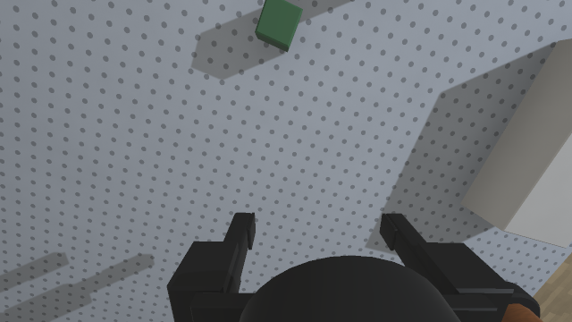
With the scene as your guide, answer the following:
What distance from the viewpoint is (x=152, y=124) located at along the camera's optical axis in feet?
0.69

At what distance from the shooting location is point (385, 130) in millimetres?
218

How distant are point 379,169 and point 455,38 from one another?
0.13 metres

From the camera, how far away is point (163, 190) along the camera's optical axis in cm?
23.1

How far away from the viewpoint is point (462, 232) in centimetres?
25.7

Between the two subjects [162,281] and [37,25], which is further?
[162,281]

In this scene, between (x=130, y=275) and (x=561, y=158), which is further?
(x=130, y=275)

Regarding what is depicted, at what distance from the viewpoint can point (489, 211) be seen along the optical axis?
21.3cm

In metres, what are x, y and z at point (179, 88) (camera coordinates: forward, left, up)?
(0.201, 0.094, 0.064)

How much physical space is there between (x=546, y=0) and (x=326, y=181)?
23.5 cm

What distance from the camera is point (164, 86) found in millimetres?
200

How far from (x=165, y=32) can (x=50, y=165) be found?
172 mm

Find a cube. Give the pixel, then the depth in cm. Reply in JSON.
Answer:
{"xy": [278, 23], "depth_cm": 16.4}

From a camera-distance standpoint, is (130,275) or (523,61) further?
(130,275)

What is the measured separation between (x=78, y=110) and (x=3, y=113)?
0.07 m

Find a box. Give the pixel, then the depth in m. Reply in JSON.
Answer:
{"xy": [533, 161], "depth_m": 0.190}

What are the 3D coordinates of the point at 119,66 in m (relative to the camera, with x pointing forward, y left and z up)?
(0.194, 0.142, 0.080)

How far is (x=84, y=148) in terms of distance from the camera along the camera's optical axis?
0.22 m

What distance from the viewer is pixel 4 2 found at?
17.8 cm
